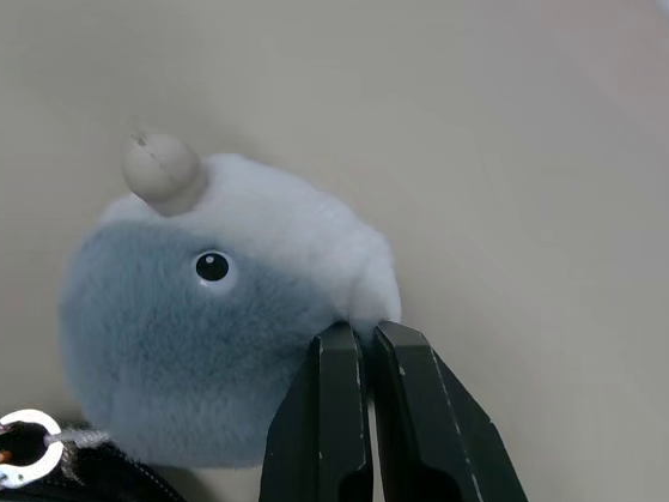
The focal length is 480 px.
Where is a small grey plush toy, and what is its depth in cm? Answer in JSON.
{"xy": [204, 360], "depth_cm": 9.7}
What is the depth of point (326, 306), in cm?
9.3
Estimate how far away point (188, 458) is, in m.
0.104
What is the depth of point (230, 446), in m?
0.100
